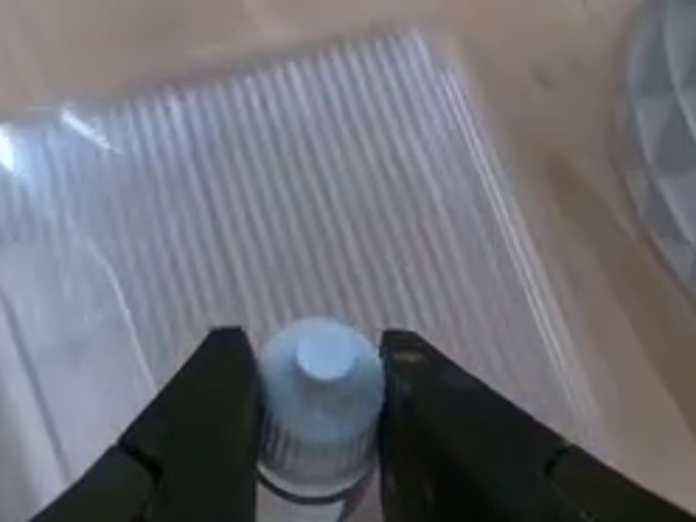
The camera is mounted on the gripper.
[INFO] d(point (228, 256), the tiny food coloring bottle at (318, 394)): 99 millimeters.
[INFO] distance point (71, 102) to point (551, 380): 116 millimeters.
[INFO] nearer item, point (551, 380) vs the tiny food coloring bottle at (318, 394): The tiny food coloring bottle at (318, 394).
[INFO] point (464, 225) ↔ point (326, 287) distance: 32 millimeters.
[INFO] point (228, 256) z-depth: 187 millimeters.
